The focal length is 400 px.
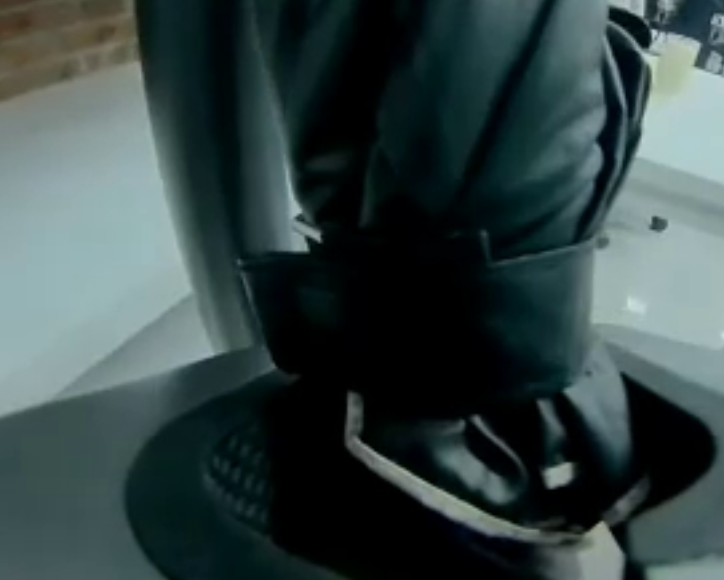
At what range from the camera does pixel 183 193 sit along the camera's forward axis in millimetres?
145

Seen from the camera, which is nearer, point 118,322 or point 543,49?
point 543,49

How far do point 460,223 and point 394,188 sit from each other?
0.047 ft

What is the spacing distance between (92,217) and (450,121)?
0.52 metres

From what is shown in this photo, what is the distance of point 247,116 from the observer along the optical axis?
4.85 inches

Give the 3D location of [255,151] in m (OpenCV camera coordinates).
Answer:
(-0.038, -0.045, 0.134)

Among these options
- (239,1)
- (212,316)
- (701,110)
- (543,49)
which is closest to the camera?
(543,49)

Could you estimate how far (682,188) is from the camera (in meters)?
0.28

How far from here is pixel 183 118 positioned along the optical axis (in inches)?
4.77

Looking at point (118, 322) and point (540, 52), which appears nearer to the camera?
point (540, 52)

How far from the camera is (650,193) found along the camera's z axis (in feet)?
0.99

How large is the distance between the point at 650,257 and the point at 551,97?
1574mm

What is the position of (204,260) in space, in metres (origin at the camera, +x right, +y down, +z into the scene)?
(-0.063, -0.009, 0.168)

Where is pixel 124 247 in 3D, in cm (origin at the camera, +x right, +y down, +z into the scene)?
(-25.5, -3.1, 43.1)

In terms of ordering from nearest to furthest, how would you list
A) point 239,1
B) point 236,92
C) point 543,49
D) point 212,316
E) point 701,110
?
point 543,49 < point 239,1 < point 236,92 < point 212,316 < point 701,110

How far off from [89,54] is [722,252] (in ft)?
7.08

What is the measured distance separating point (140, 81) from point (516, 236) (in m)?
0.90

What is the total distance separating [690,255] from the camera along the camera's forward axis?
1.27m

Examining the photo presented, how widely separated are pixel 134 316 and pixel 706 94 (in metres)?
0.81

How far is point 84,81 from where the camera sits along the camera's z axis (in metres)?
0.72

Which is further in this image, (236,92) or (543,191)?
(236,92)

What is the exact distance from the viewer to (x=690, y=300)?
3.706ft

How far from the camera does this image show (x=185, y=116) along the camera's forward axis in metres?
0.12
